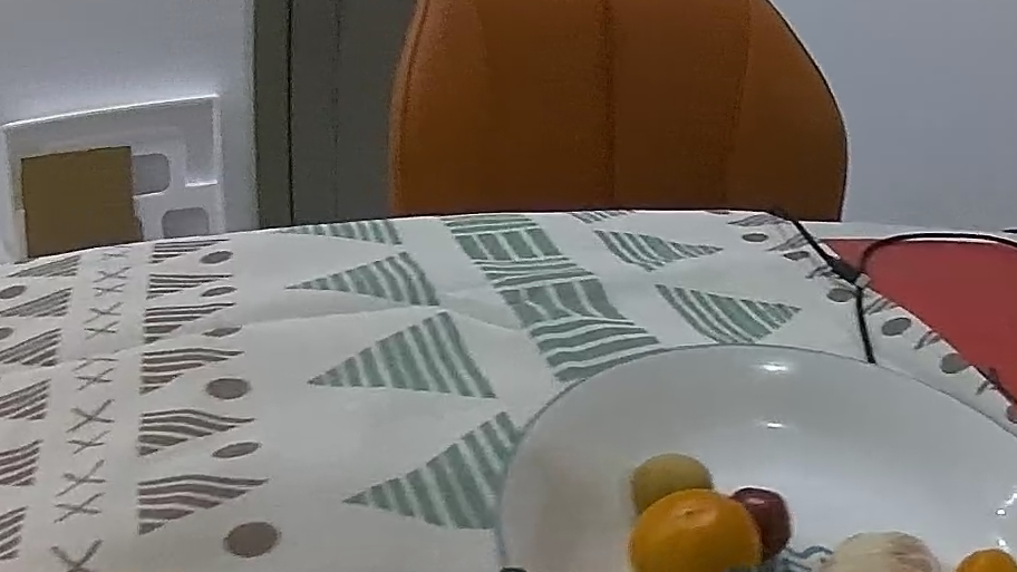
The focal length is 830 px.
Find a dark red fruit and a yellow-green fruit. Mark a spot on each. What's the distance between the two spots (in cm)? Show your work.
Dark red fruit: at (765, 517), depth ≈ 26.0 cm
Yellow-green fruit: at (670, 478), depth ≈ 27.1 cm
Gap in the image plane ≈ 3.2 cm
Depth gap = 27.1 − 26.0 = 1.1 cm
Total distance = √(gap in the image plane² + depth gap²) = √(3.2² + 1.1²) = 3.4 cm
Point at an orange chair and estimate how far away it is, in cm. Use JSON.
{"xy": [612, 94], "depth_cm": 76.6}
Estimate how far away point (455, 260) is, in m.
0.435
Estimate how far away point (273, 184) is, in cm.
151.4
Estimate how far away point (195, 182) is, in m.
1.422
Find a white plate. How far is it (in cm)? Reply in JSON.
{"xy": [863, 406], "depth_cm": 31.5}
